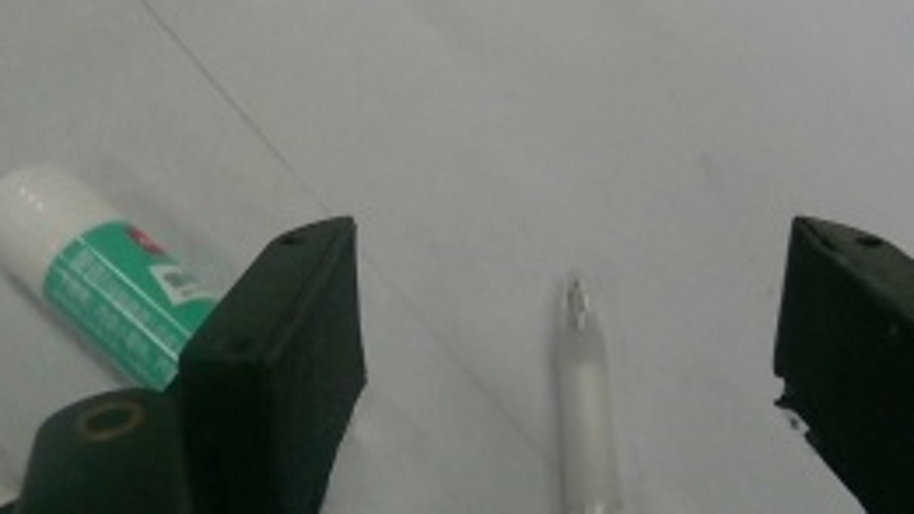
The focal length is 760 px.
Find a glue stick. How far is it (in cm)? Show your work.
Position in the image: (92, 274)
Endpoints: (54, 315), (130, 225)
Span in the image = √((130 - 54)² + (315 - 225)²) = 118 px
Real span ≈ 2.6 cm
Distance from the camera = focal length · real span / span in the image = 760 · 2.6 / 118 = 16.7 cm
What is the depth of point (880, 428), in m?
0.078
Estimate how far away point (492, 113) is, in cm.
21.3
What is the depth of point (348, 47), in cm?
22.2
